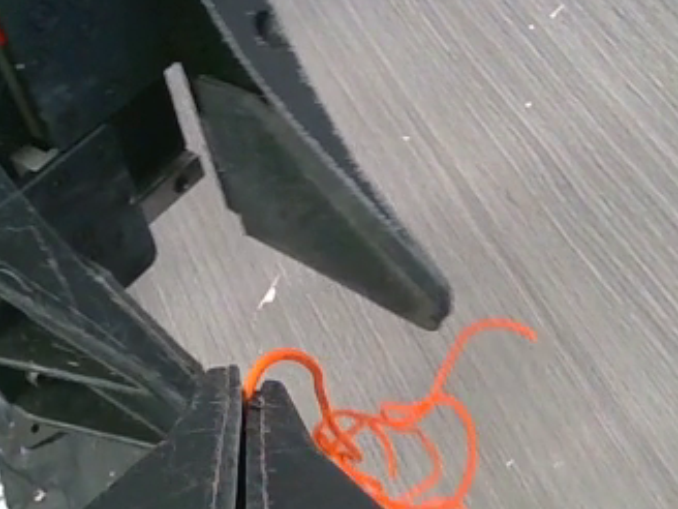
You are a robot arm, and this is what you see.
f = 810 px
Which is closer to where the photo was taken from, point 271,205 or point 422,412?
Point 271,205
depth check: point 168,483 vs point 265,296, which is farther
Point 265,296
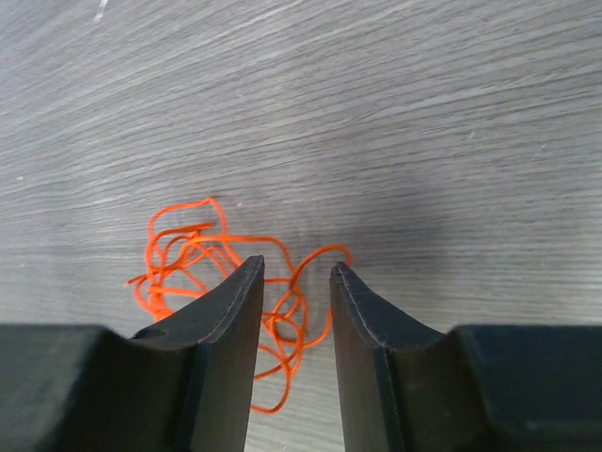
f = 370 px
Which is closer to where the photo was taken from, point 45,110 or point 479,185?
Point 479,185
depth check: point 464,150 vs point 36,189, which is farther
Point 36,189
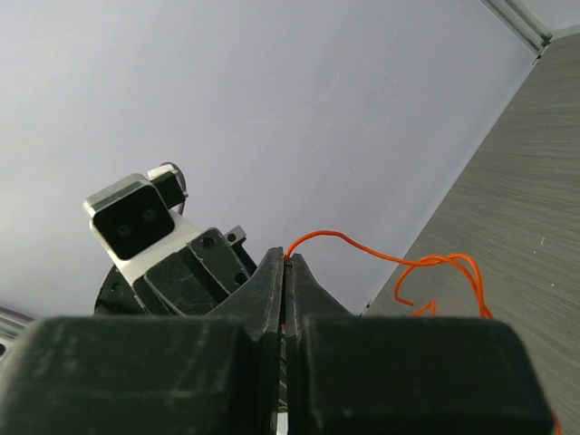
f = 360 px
Which is closer to where the photo was taken from, point 218,47 or point 309,266?
Point 218,47
depth check: point 380,42 vs point 559,358, which is farther
Point 380,42
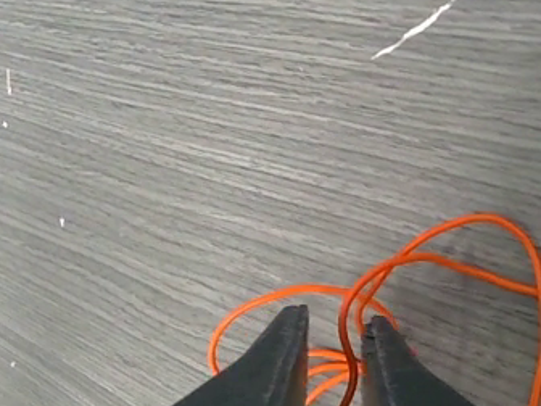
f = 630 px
Which is closer to where the photo was taken from, point 443,182 or point 39,20?
Point 443,182
depth check: point 142,298 vs point 342,49, which is farther
Point 142,298
